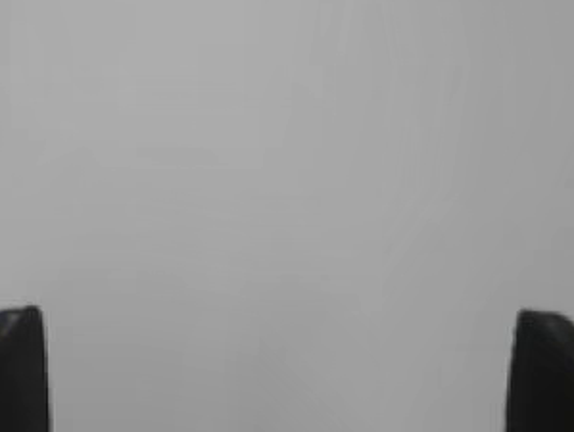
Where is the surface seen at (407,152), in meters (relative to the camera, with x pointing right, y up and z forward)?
(0.066, 0.035, 0.514)

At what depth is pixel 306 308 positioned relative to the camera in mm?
445

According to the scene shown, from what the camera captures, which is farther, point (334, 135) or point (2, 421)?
point (334, 135)

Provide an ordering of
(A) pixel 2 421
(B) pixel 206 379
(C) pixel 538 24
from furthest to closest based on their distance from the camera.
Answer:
(C) pixel 538 24 → (B) pixel 206 379 → (A) pixel 2 421

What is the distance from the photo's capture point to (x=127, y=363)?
0.420 meters

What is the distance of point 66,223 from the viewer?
0.467 m

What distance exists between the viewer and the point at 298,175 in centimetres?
49.9

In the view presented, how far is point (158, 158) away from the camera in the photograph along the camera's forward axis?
0.500 meters

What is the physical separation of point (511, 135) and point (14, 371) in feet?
1.486

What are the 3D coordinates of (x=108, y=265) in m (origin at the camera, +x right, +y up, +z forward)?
(-0.085, -0.024, 0.452)

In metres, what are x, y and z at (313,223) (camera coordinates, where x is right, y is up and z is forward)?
(0.013, -0.004, 0.478)

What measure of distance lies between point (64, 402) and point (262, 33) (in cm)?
26.5

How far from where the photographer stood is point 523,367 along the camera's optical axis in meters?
0.115

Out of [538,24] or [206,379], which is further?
[538,24]

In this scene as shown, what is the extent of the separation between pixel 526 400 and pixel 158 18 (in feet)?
1.628

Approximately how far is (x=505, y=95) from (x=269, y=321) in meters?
0.212

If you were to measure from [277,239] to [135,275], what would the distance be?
0.236 ft

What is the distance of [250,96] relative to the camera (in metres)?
0.536

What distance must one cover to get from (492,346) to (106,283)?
7.06 inches

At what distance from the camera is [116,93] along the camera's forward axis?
530mm

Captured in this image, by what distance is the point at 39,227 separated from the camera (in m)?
0.464

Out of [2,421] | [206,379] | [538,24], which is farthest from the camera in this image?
[538,24]

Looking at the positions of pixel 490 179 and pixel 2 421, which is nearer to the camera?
pixel 2 421
